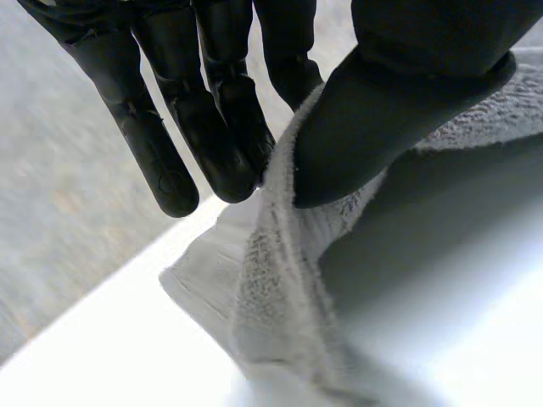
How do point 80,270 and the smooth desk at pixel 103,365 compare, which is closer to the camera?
smooth desk at pixel 103,365
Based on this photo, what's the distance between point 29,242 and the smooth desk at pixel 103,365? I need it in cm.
30.9
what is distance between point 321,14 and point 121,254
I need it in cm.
67.0
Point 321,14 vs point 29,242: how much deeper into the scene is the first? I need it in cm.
23.2
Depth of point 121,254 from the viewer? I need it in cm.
59.2
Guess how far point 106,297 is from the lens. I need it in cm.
50.5
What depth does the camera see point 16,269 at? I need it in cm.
52.0
